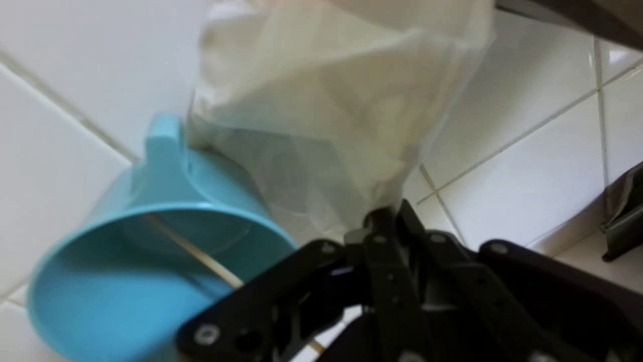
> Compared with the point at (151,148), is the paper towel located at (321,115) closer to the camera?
no
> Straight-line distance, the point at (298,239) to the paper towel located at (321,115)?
Roughly 89 mm.
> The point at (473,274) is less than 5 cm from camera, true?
no
